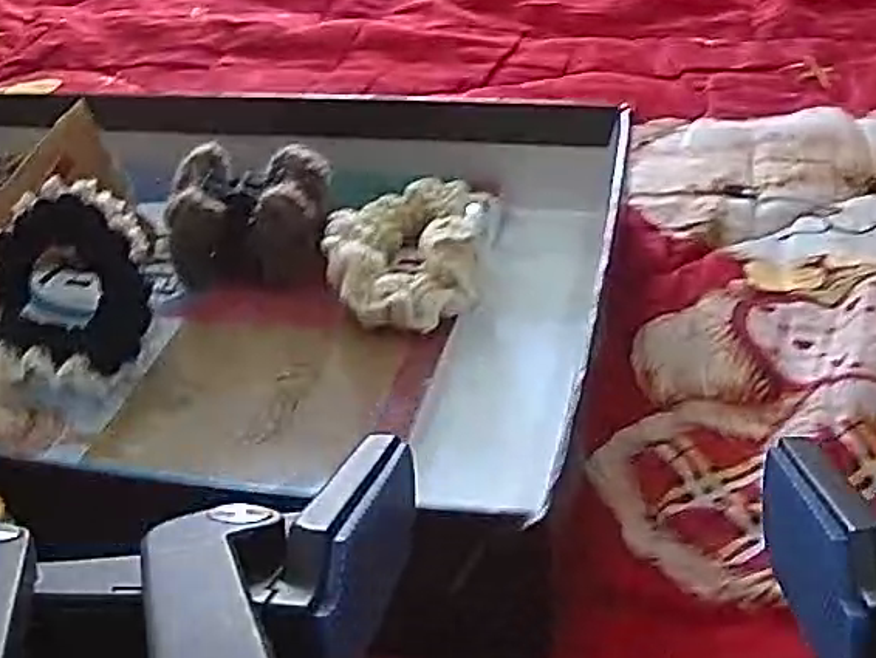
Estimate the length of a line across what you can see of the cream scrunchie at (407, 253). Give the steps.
Actual span ≈ 4.7 cm
Edges: (324, 246), (478, 260)
Span in the image = √((478 - 324)² + (260 - 246)²) = 155 px
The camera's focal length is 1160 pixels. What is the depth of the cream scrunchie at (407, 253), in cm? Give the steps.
Distance = focal length · actual span / span in the image = 1160 · 4.7 / 155 = 35.2 cm
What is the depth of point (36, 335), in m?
0.30
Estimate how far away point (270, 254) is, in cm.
34.7
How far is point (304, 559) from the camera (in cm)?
9.5
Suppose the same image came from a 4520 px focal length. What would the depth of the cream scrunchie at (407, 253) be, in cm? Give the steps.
Distance = focal length · actual span / span in the image = 4520 · 4.7 / 155 = 137.1 cm
